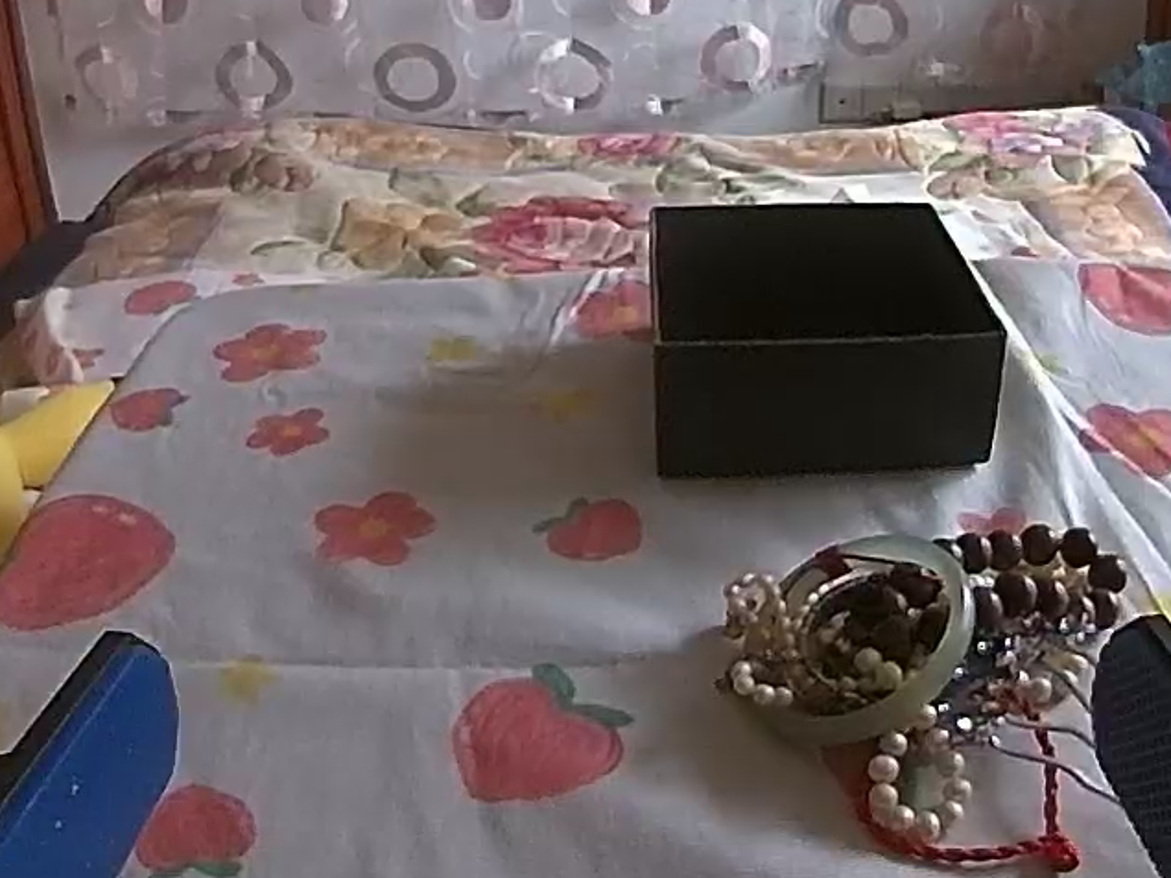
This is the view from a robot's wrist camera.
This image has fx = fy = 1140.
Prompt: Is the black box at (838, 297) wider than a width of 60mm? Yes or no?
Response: Yes

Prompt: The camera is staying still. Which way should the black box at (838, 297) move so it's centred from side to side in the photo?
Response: left

